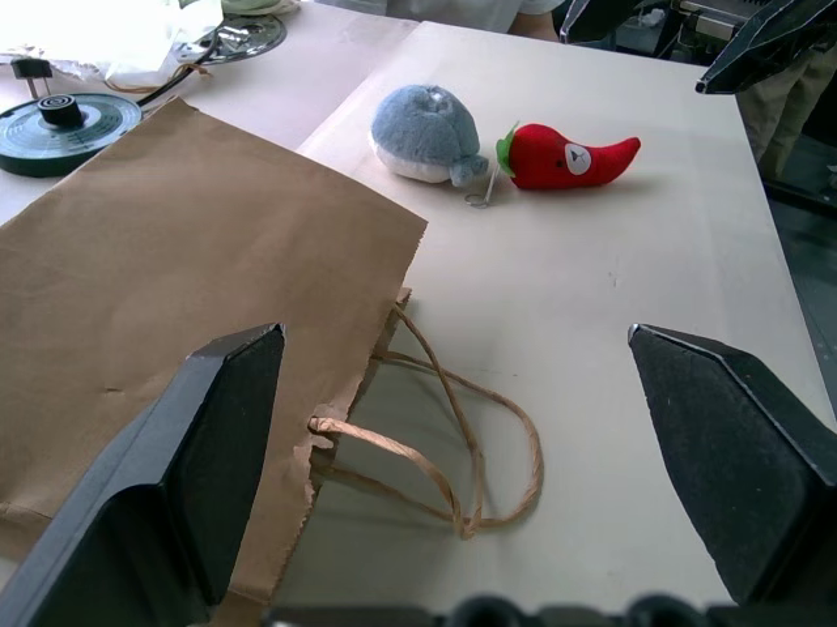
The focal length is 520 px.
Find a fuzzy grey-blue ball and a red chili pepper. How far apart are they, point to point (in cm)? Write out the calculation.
Fuzzy grey-blue ball: pixel (421, 131), depth ~ 36.3 cm
Red chili pepper: pixel (569, 157), depth ~ 37.8 cm
Offset in the image plane ~ 10.9 cm
Depth offset = 37.8 - 36.3 = 1.5 cm
Distance = sqrt(offset in the image plane**2 + depth offset**2) = sqrt(10.9**2 + 1.5**2) = 11.0 cm
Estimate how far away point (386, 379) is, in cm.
27.0
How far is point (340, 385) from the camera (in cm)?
20.1
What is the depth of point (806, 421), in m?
0.065
